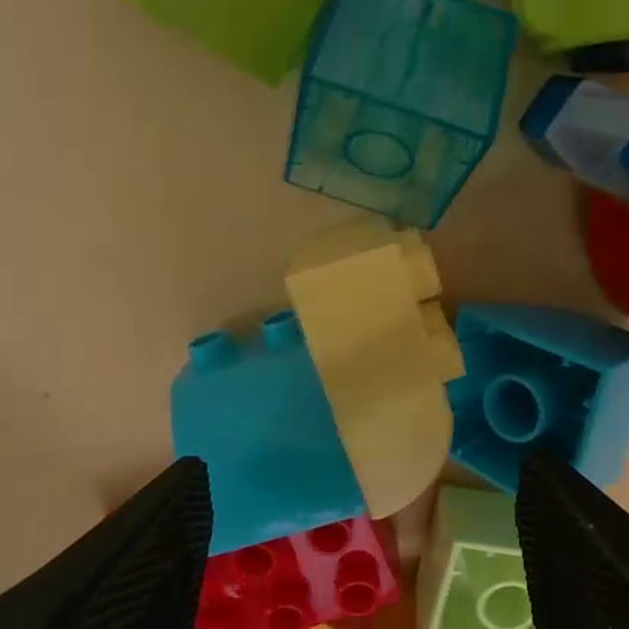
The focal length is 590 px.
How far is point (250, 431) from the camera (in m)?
0.11
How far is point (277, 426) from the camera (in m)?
0.11
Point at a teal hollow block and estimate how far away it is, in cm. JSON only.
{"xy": [546, 388], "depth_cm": 11.4}
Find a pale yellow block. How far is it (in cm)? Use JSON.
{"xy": [376, 366], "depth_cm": 10.1}
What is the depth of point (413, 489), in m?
0.11
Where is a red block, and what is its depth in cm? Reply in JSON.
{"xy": [292, 575], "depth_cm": 12.1}
